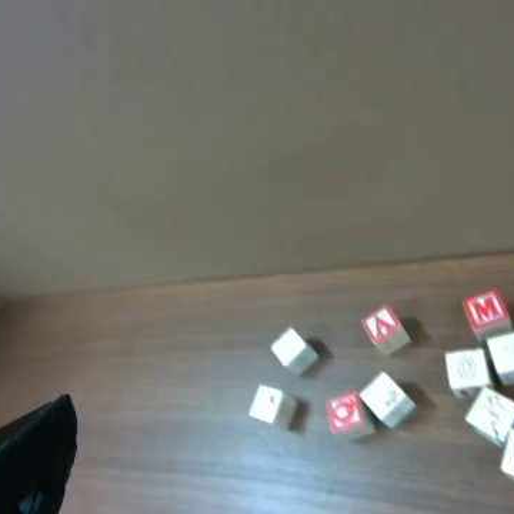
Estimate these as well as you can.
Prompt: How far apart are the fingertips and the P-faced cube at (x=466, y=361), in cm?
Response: 32 centimeters

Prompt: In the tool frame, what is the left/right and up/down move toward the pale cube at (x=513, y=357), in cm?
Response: 17 centimeters to the right, 15 centimeters down

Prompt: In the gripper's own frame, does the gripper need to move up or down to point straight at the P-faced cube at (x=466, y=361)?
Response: down

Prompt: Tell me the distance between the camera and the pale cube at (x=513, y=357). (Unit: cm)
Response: 36 centimeters

